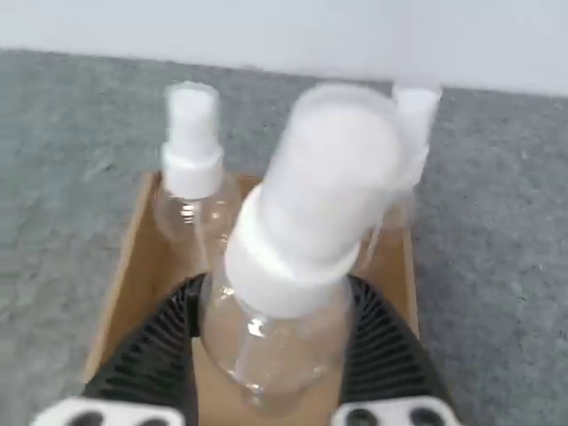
Give me the direct distance from the point at column 232, row 51 to the point at column 209, row 101. Give it in cm.
Somewhere around 22.6 cm.
Check which of the point at column 209, row 101 and the point at column 142, row 332 is farther from the camera.
The point at column 209, row 101, I'd say.
Estimate the real-world distance between the point at column 470, row 354 and the point at column 87, row 175. Give it in cm.
roughly 29.0 cm
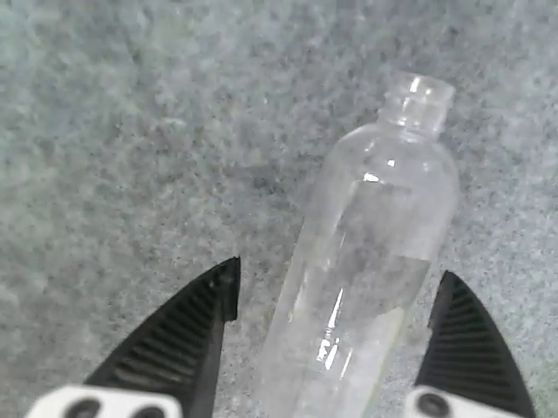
Give me the direct distance from the point at column 503, row 35 to the point at column 352, row 171. Give it in cm.
Somewhere around 6.9 cm.
Estimate the real-world distance between the point at column 320, row 356 and the point at column 164, row 189. Give it in cm.
roughly 8.4 cm
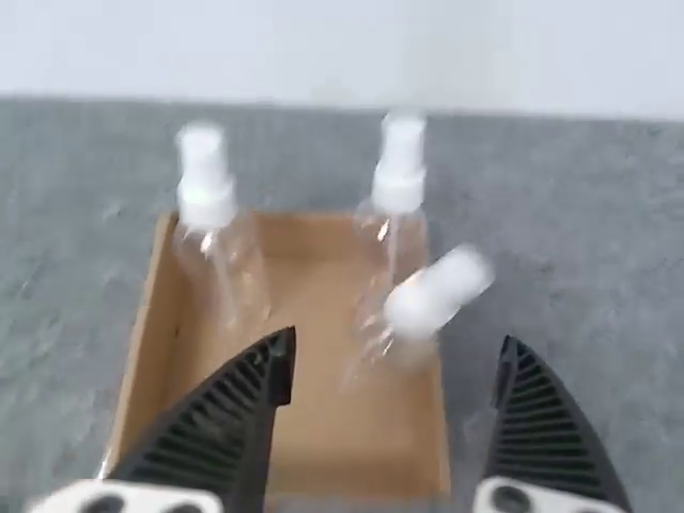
Give me the direct distance from the point at column 566, row 218 to the point at column 478, row 354. Give it in cm.
Somewhere around 14.0 cm.
Estimate the real-world distance between the point at column 663, row 494 and the point at column 59, row 67. Give it in cm.
roughly 50.5 cm
